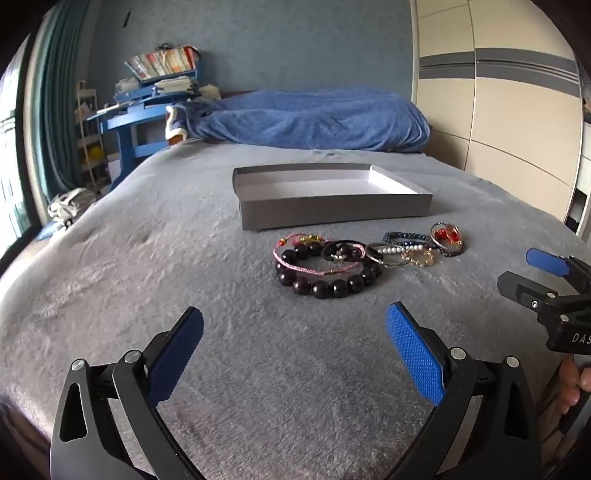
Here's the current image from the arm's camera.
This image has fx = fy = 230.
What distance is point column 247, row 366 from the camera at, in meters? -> 0.12 m from the camera.
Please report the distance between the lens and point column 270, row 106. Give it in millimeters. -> 1118 mm, roughly.
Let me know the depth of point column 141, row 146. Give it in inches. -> 57 in from the camera.
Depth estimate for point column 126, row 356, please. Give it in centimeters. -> I'd say 6 cm.
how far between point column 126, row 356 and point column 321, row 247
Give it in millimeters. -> 189 mm or so.
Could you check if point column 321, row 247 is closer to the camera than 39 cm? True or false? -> True
